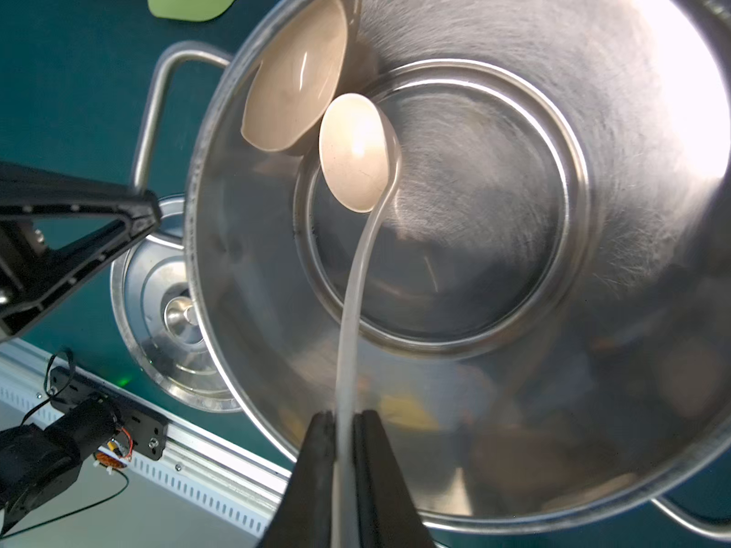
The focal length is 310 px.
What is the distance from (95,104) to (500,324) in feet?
1.62

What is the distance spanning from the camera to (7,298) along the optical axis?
120 mm

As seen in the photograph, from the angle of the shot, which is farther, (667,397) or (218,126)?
(667,397)

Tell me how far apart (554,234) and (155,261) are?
16.80 inches

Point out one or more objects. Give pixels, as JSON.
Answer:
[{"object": "spoon", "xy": [352, 151]}]

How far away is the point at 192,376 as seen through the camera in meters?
0.39

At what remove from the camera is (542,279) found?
300mm

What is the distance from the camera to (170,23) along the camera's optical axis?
285mm

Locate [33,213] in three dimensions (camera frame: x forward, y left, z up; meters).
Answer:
(0.117, 0.142, 0.024)

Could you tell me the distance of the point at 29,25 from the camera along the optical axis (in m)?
0.30

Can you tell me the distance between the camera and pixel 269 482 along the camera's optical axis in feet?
1.37

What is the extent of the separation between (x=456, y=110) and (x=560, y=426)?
0.775ft

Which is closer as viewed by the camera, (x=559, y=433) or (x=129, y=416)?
(x=559, y=433)

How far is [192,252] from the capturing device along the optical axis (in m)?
0.15

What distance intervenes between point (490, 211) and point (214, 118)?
0.799 ft

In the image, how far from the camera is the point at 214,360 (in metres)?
0.17

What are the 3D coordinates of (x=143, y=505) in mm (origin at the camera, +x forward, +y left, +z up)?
(466, 353, -343)

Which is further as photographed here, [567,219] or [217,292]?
[567,219]
